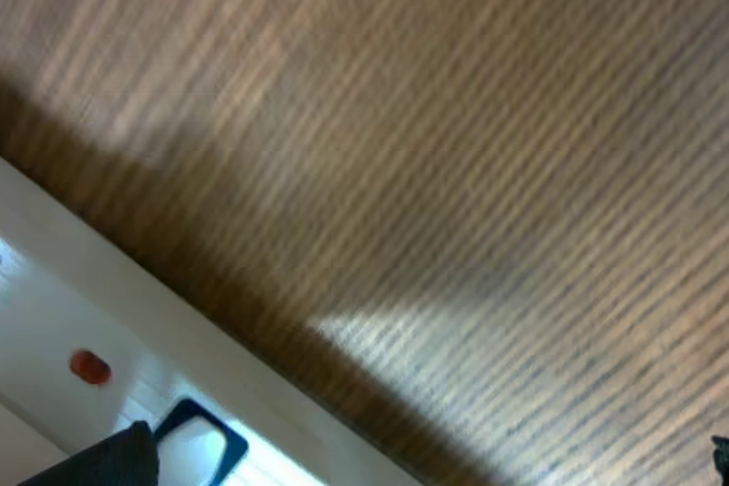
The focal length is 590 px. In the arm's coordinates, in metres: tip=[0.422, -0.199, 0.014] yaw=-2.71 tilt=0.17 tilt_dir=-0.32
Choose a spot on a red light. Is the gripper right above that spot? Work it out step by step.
Red light: pixel (89, 366)
Where the gripper would land: (457, 380)
Error right in the picture ≈ -0.063 m
Error up in the picture ≈ 0.008 m
Picture right, in the arm's axes = (cos(yaw), sin(yaw)) = (cos(-2.71), sin(-2.71)) = (-0.908, -0.418)
Picture up, in the arm's axes = (-sin(yaw), cos(yaw)) = (0.418, -0.908)
Move = error right * picture right + error up * picture up = -0.063 * (-0.908, -0.418) + 0.008 * (0.418, -0.908) = (0.061, 0.019) m
Goal = tip + move = (0.422, -0.199) + (0.061, 0.019) = (0.483, -0.180) m
Length of the move = sqrt(0.061^2 + 0.019^2) = 0.064 m
Lined up (within 0.02 m)? 0.064 >= 0.02, so no
